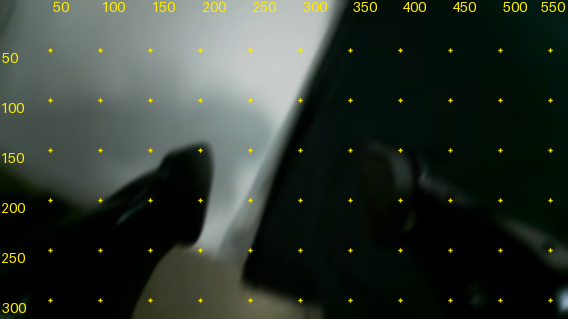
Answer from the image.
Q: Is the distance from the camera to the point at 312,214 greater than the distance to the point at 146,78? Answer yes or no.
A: yes
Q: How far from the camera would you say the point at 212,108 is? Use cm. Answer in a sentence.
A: It's 17.7 cm away.
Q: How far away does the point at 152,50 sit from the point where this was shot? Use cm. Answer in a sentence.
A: I'd say 16.8 cm.
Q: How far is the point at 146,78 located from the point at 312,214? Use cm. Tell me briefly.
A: About 16.1 cm, straight-line.
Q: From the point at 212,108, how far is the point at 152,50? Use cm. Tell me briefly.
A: Around 5.6 cm, point to point.
